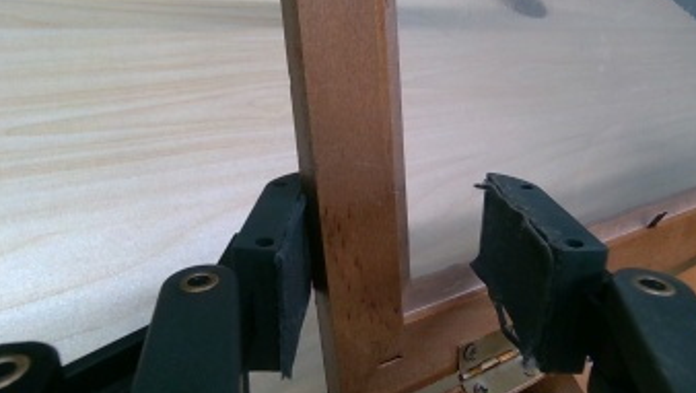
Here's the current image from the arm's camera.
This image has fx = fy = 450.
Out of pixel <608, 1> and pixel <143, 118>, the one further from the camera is pixel <608, 1>.
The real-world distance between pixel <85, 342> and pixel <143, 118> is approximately 4 inches.
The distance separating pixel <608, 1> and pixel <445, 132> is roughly 12 inches.
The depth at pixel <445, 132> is 9 inches.
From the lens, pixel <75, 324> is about 5 inches away.
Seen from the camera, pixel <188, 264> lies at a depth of 6 inches.
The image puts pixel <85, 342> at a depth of 5 inches.
